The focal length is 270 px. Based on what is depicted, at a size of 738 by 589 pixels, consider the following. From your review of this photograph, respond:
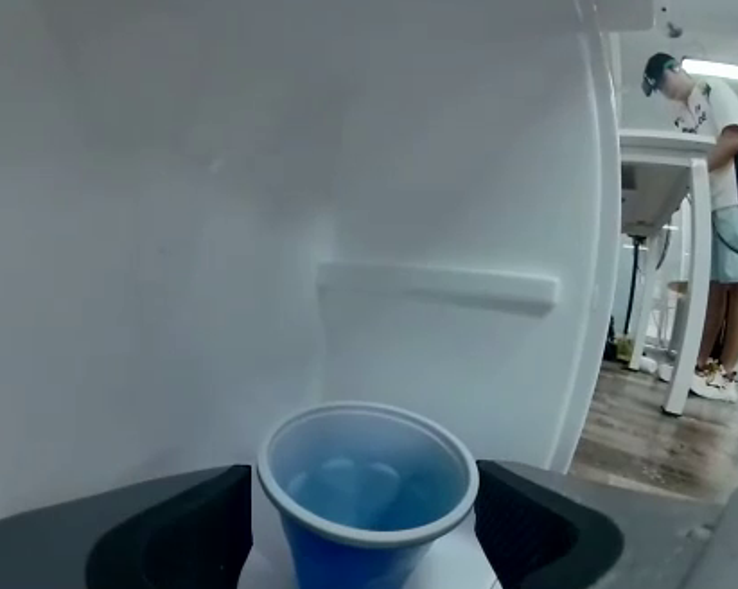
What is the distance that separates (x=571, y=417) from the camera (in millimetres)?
92

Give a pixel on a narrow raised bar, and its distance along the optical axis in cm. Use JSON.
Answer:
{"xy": [437, 286], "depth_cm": 13.0}

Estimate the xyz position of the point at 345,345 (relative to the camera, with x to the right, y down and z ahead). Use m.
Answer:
(-0.015, 0.033, 0.171)

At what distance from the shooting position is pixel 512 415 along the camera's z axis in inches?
4.19

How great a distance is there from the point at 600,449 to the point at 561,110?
20.27 inches

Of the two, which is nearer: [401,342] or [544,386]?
[544,386]

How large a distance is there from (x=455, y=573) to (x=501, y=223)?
179 mm

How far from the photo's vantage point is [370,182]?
0.158 metres

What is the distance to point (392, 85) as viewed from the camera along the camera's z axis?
145mm

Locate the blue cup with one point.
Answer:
(363, 516)

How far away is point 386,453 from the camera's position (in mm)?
86

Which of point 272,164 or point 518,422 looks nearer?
point 518,422

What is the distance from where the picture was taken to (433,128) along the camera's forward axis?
0.431 ft

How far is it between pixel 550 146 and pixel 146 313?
0.199 m

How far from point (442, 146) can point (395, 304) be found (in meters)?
0.086

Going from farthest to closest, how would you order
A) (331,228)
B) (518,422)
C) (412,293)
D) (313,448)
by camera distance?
(331,228) > (412,293) > (518,422) > (313,448)

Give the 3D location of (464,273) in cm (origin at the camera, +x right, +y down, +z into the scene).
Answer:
(4.4, -1.0, 12.1)

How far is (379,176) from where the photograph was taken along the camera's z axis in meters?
0.154

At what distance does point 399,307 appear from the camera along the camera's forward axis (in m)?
0.145
